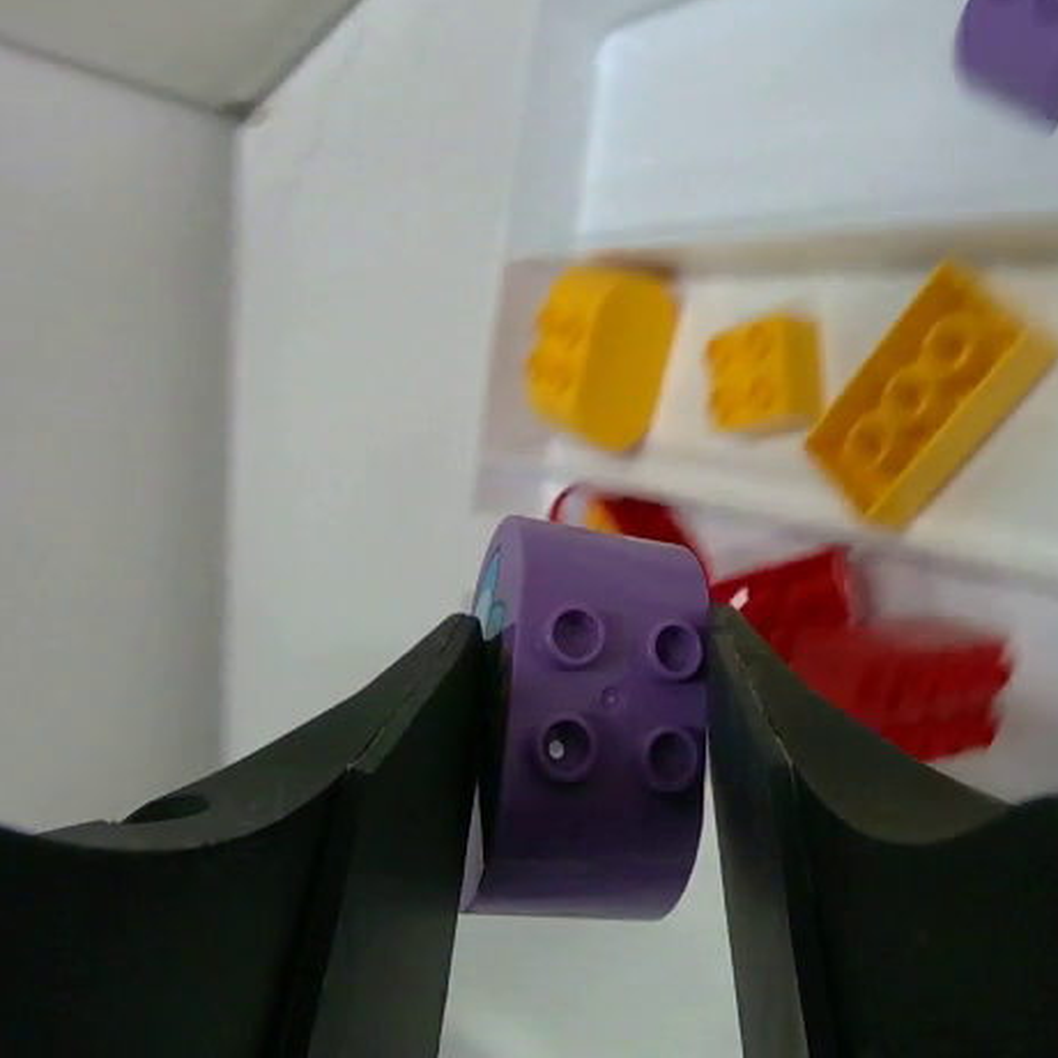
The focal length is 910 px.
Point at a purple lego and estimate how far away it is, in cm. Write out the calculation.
Pixel: (589, 615)
Edge pixels: (580, 914), (595, 533)
Apparent span = √((595 - 580)² + (914 - 533)²) = 381 px
Actual span ≈ 5.6 cm
Depth = focal length · actual span / apparent span = 910 · 5.6 / 381 = 13.4 cm
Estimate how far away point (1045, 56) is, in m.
0.211
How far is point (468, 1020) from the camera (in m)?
0.424
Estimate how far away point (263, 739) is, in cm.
62.7
